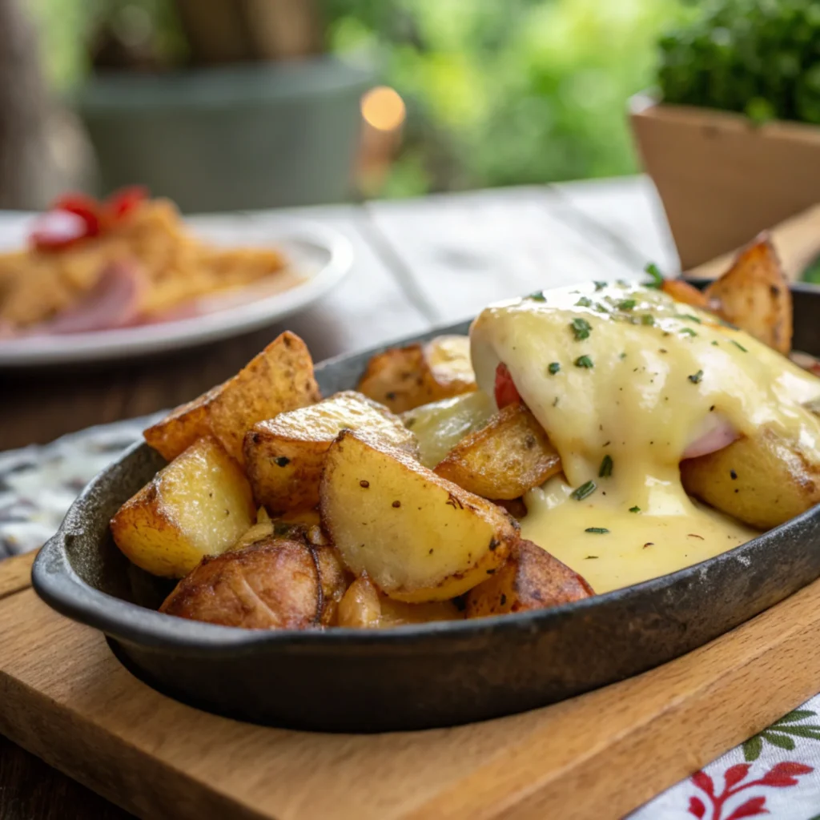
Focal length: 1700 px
Please, the length of the teal container located at (x=229, y=133)?
(A) 25.8 cm (B) 42.9 cm
Answer: A
Please, the length of the red garnish on plate located at (x=82, y=217)?
(A) 6.2 cm (B) 4.4 cm
Answer: A
Please, the length of the golden brown potato located at (x=407, y=522)?
(A) 5.7 cm (B) 11.5 cm
Answer: A
What gripper opening do I need for the golden brown potato located at (x=407, y=522)?
(A) 20.7 cm (B) 3.6 cm (C) 6.5 cm (D) 11.6 cm
Answer: B
